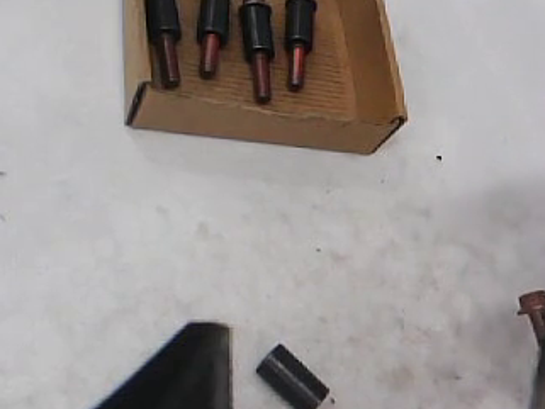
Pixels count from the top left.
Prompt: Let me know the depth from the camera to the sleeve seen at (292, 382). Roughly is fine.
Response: 16 in

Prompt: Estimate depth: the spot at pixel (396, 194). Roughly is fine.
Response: 20 in

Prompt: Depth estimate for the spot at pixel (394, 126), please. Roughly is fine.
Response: 19 in

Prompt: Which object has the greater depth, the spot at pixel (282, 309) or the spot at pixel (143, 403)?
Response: the spot at pixel (282, 309)

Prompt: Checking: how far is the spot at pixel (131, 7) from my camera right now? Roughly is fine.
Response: 18 in

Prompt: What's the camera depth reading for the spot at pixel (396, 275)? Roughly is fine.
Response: 19 in

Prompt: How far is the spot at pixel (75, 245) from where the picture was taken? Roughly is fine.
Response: 16 in

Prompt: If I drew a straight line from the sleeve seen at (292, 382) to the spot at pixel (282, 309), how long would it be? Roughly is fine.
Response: 2 in

